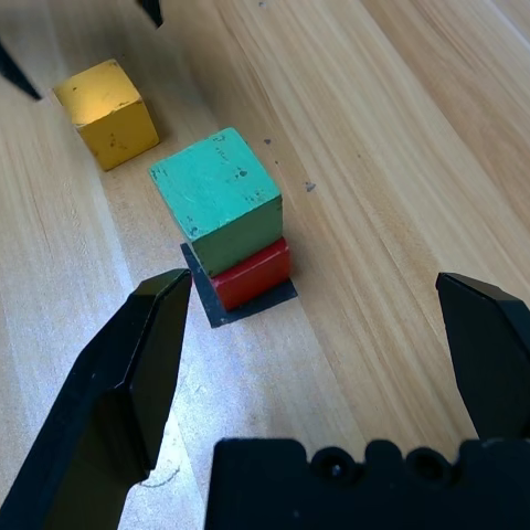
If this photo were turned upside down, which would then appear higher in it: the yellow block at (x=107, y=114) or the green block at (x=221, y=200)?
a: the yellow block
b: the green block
b
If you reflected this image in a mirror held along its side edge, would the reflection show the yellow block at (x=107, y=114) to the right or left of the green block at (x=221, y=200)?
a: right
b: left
a
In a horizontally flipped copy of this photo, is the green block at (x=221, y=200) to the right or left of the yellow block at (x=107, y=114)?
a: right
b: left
b
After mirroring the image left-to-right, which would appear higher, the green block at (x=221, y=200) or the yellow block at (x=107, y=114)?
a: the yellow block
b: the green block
a
